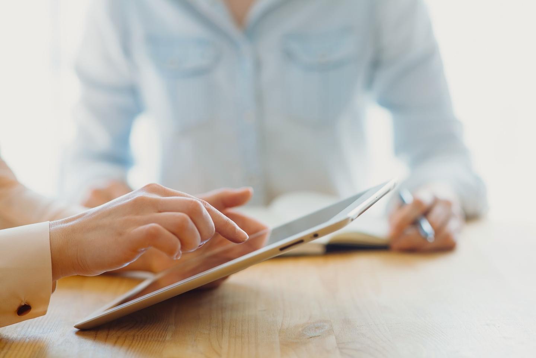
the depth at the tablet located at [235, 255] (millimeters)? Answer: About 516 millimeters from the camera.
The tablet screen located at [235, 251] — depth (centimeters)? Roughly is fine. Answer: It's about 53 centimeters away.
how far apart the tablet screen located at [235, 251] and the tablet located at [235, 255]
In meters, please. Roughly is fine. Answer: Roughly 0.02 meters.
